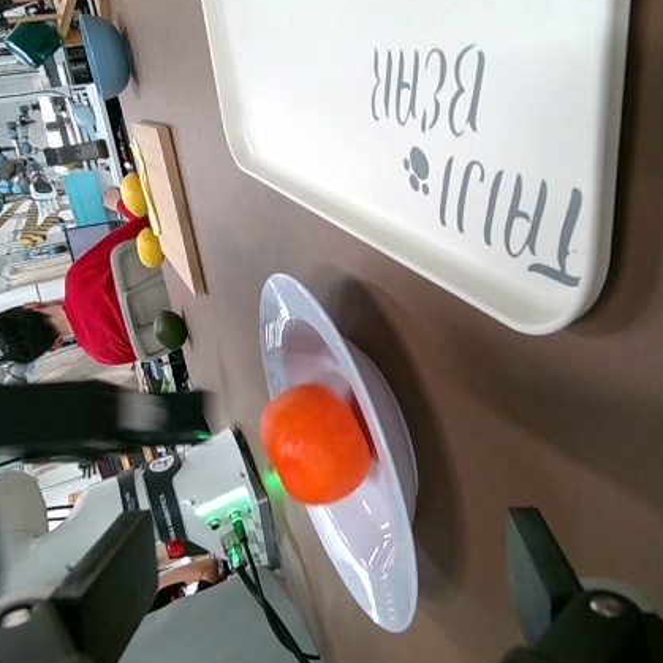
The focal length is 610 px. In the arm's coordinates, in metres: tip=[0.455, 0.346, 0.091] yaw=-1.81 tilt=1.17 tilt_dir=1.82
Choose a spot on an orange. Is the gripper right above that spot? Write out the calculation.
Orange: pixel (317, 443)
Going straight down, the gripper lands at: (588, 413)
Error right in the image ≈ -0.139 m
Error up in the image ≈ -0.119 m
Image right, in the arm's axes = (cos(yaw), sin(yaw)) = (cos(-1.81), sin(-1.81)) = (-0.237, -0.972)
Image up, in the arm's axes = (-sin(yaw), cos(yaw)) = (0.972, -0.237)
Move = error right × image right + error up × image up = -0.139 × (-0.237, -0.972) + (-0.119) × (0.972, -0.237) = (-0.083, 0.163) m
Goal = tip + move = (0.455, 0.346) + (-0.083, 0.163) = (0.372, 0.509) m
Distance to move = √((-0.083)² + 0.163²) = 0.183 m
Lined up (within 0.02 m)? 0.183 ≥ 0.02, so no
